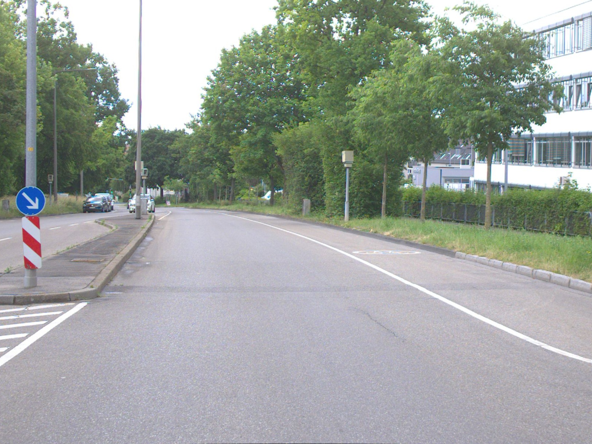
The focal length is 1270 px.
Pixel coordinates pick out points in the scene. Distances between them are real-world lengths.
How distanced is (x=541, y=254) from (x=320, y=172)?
140 ft

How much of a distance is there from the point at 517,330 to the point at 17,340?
542 cm

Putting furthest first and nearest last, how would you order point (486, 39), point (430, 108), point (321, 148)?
1. point (321, 148)
2. point (430, 108)
3. point (486, 39)

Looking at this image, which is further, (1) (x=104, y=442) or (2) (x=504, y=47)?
(2) (x=504, y=47)

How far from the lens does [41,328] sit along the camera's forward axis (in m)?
14.2

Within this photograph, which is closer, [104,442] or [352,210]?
[104,442]

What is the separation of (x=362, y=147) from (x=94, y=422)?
46.9 metres

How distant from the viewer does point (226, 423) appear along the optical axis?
8581 millimetres

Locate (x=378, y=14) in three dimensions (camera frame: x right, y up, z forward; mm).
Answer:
(3600, 9012, 55409)

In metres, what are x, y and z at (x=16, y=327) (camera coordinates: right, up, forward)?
(-3.19, -1.19, 14.45)

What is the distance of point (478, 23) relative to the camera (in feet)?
108

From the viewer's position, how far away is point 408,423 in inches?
342

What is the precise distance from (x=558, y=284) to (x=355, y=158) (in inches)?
1215

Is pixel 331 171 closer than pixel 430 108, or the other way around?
pixel 430 108

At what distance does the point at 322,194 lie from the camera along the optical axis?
67.2 meters

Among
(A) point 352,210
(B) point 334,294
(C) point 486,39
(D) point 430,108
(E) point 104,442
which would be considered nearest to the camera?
(E) point 104,442

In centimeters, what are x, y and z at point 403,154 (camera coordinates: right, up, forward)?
(422, 262, 4977)

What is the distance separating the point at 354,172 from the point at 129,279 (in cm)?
3407

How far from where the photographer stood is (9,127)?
2936 inches

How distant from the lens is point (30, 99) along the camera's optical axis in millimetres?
76449

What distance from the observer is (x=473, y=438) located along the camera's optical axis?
8.20 m

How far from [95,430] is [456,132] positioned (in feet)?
109

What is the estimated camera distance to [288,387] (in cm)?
1024
